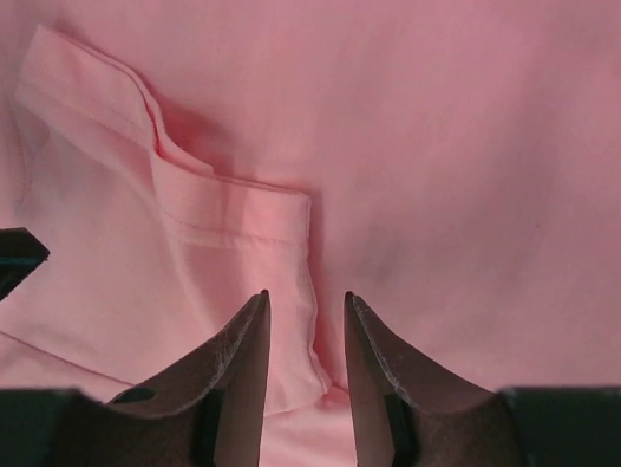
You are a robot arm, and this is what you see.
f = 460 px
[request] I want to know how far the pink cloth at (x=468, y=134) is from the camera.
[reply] About 13.7 cm.
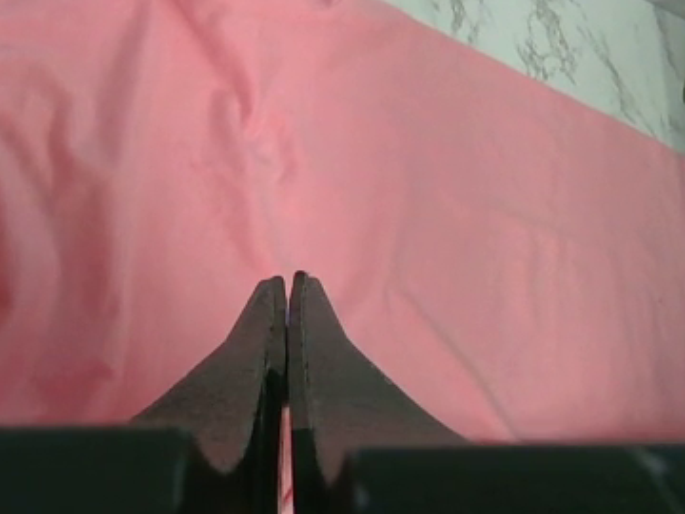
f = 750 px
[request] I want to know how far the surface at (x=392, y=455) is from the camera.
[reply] About 3.4 cm.
